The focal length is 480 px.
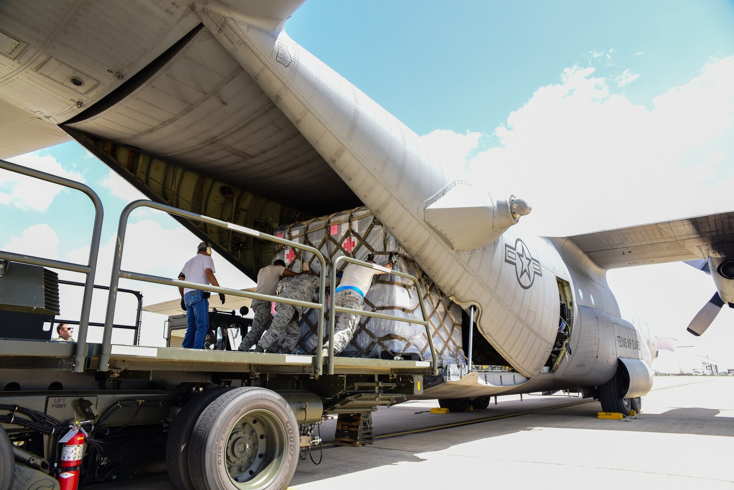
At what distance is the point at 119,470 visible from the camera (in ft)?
13.8

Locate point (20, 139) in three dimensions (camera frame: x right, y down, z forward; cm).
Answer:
(-515, -157, 709)

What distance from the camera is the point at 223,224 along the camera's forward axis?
4.26 metres

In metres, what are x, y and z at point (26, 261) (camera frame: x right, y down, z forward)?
(-2.15, 0.10, 3.02)

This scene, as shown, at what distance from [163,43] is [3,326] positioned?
3.23 metres

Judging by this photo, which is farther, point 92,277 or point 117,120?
point 117,120

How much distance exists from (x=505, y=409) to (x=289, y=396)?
11534 mm

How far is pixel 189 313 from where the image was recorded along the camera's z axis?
6.48 m

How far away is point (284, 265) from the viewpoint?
26.4 ft

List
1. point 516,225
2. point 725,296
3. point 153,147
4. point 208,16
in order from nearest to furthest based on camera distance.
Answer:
point 208,16 < point 153,147 < point 516,225 < point 725,296

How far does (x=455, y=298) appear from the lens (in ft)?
24.6

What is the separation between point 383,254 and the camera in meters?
7.18

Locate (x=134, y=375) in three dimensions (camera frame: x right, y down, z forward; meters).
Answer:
(-2.04, 1.15, 4.19)

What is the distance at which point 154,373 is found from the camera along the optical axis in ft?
14.4

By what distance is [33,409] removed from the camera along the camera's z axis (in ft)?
11.5

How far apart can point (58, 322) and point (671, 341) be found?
86013 mm

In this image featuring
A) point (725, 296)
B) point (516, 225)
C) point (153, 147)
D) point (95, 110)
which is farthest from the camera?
point (725, 296)

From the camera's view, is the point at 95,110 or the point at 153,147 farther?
the point at 153,147

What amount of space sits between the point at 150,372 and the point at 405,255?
3.96 m

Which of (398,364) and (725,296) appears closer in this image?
(398,364)

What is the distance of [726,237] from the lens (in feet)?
36.2

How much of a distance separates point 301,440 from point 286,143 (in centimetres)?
407

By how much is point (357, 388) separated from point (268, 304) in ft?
7.67
